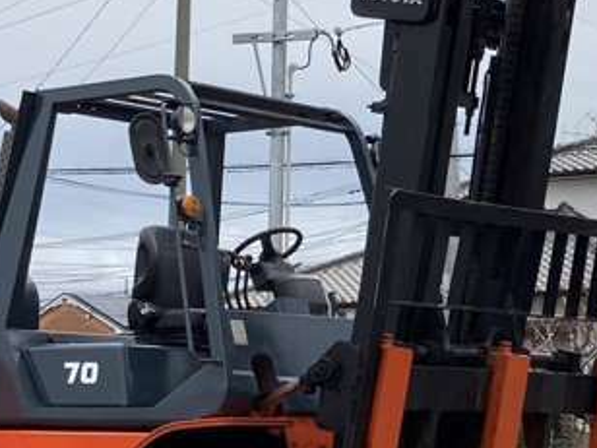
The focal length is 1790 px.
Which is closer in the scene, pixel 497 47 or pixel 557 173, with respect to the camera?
pixel 497 47

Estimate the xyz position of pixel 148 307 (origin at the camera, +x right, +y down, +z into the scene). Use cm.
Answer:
(-75, 42, 907)

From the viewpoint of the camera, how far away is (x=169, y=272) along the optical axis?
9.10 meters

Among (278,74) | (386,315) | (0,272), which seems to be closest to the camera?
(386,315)

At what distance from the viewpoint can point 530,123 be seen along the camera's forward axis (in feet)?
29.5

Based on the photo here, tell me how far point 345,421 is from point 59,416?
1.80m

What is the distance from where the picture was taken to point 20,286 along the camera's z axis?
9.53m

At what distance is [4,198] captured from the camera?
31.6 feet

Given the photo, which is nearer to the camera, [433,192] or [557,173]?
[433,192]

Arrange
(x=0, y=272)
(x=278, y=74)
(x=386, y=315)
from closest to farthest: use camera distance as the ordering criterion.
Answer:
(x=386, y=315) < (x=0, y=272) < (x=278, y=74)

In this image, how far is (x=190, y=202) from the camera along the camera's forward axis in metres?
8.60

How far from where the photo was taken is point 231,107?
959 centimetres

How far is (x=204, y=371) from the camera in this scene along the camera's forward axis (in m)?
8.62

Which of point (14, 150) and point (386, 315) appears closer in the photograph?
point (386, 315)

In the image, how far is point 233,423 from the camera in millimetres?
8454

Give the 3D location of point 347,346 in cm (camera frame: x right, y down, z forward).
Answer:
(22, 55, 813)

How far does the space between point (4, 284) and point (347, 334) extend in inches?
73.9

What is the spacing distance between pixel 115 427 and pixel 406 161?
1959 mm

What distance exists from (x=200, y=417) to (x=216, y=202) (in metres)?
1.26

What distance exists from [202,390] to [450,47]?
202 cm

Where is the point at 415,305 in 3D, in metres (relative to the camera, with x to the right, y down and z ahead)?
(0.54, 0.37, 8.19)

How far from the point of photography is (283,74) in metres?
31.1

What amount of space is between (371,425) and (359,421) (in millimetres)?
57
